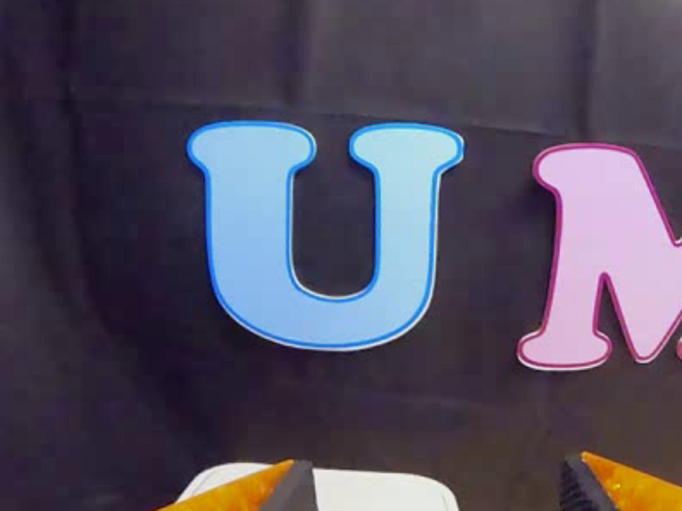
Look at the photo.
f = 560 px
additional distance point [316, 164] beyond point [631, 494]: 55.3 cm
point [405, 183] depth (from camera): 62.9 cm
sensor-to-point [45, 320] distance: 77.6 cm
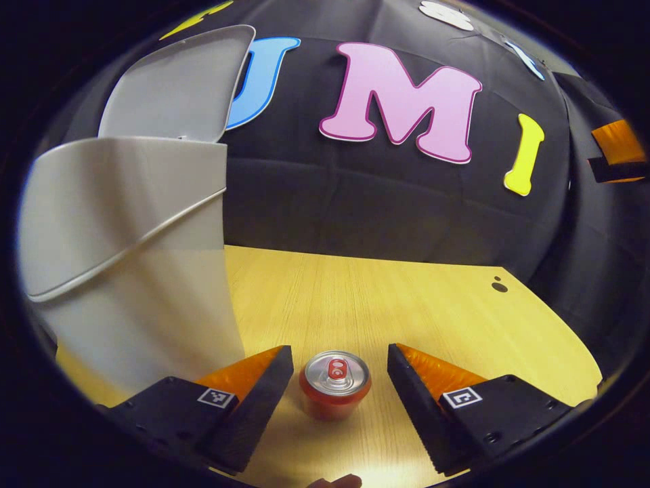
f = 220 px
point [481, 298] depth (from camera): 43.7 cm
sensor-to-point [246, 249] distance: 58.3 cm
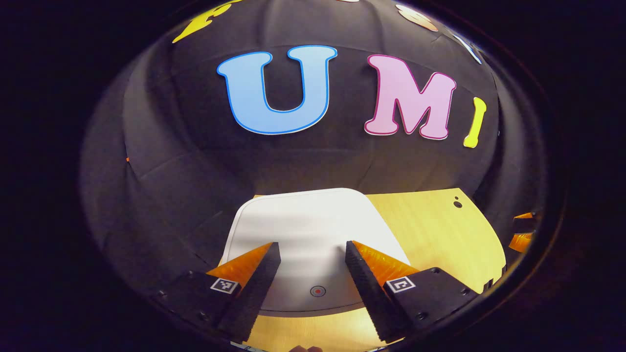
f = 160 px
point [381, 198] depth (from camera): 65.5 cm
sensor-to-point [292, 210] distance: 23.7 cm
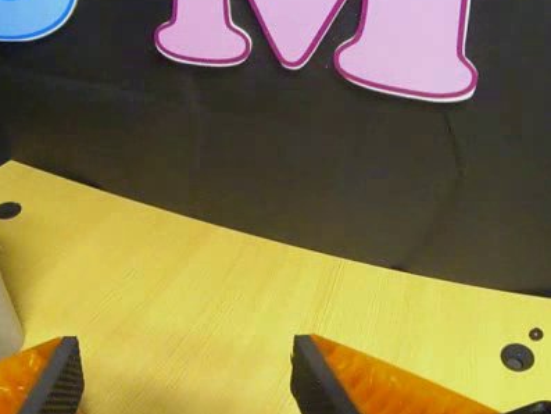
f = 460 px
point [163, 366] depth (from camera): 50.0 cm
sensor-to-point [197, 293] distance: 60.5 cm
